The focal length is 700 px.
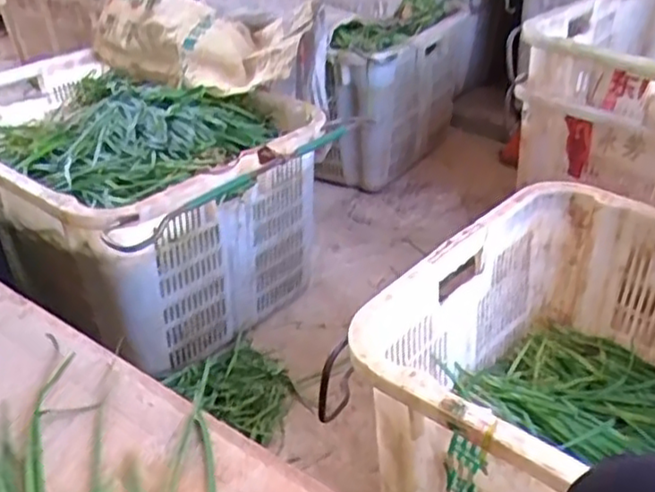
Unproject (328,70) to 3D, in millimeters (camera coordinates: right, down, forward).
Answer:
(3, -362, 1445)

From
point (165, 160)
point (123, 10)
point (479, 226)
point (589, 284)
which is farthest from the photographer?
point (123, 10)

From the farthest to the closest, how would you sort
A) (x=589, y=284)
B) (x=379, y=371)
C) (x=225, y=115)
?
(x=225, y=115)
(x=589, y=284)
(x=379, y=371)

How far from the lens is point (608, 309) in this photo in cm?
97.9

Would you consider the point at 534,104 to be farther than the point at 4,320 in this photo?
Yes

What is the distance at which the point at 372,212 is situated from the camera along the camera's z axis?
156.1cm

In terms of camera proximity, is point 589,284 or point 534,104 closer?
point 589,284

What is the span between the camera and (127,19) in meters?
1.416

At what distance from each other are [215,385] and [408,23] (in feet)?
3.075

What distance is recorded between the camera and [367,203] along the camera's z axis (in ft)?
5.195

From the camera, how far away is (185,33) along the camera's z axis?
1.322 metres

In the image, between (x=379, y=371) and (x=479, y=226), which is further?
(x=479, y=226)

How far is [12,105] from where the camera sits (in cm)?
138.4

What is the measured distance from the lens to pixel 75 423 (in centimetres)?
56.0

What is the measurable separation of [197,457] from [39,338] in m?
0.211

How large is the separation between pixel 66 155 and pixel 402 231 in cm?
67.7

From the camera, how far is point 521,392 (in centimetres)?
86.3

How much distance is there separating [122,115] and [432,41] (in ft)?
2.159

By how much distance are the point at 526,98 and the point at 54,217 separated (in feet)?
2.758

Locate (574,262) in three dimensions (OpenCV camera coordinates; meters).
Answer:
(0.346, 0.023, 0.968)

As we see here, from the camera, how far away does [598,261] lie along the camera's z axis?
0.961m

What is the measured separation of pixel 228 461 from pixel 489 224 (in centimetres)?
46.6

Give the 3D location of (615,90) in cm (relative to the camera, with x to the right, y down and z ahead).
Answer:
(46.4, -25.1, 111.6)
